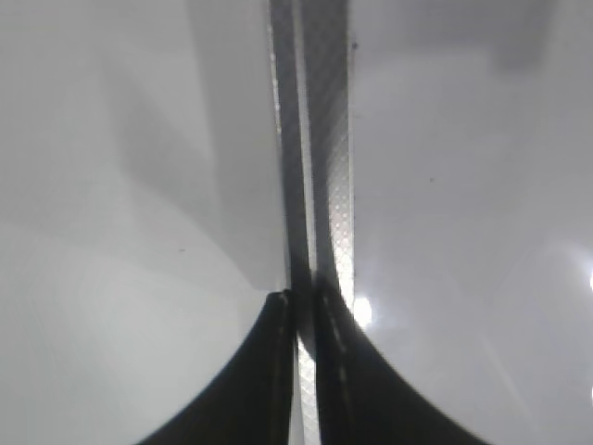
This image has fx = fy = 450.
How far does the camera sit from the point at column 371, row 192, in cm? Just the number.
11.6
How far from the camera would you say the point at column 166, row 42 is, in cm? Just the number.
9.6
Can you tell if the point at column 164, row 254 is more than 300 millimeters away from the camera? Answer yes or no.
no
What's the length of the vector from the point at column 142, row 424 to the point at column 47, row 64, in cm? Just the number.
10.6
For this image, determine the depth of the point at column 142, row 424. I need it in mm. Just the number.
141
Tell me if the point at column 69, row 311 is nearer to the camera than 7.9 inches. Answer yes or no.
yes
